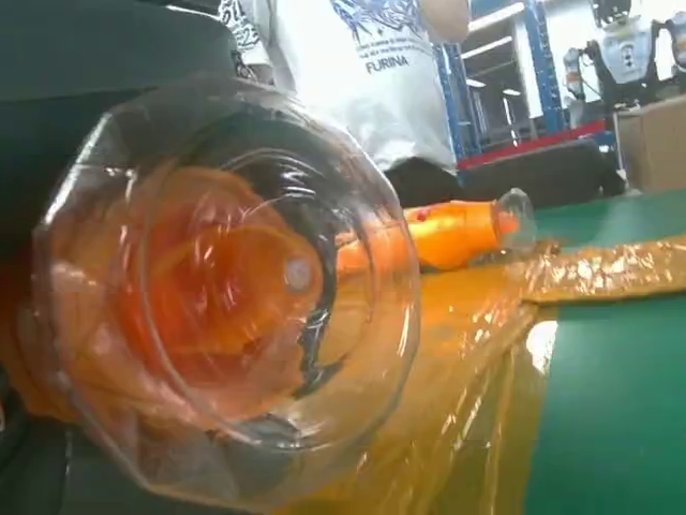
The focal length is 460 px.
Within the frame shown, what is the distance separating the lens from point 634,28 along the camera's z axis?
2469mm

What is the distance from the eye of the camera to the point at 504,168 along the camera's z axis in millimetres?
788

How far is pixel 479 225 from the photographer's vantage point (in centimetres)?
45.3

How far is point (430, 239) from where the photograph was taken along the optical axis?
18.51 inches

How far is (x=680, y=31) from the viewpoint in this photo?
2.486 m

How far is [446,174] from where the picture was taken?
80.2 centimetres

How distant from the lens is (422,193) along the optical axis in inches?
31.98

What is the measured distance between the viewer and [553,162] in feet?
2.481

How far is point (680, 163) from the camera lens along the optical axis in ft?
2.066
